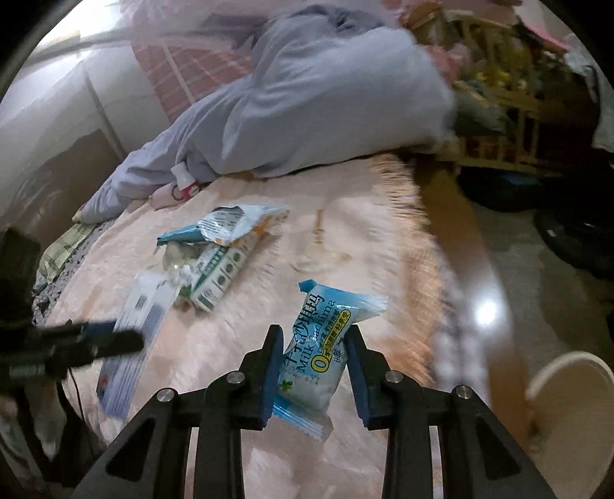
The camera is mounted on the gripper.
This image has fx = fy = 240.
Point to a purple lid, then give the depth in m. I'd need a view that shows the purple lid, and this one doesn't.
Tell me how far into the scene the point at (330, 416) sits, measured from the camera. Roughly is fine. Maybe 0.14 metres.
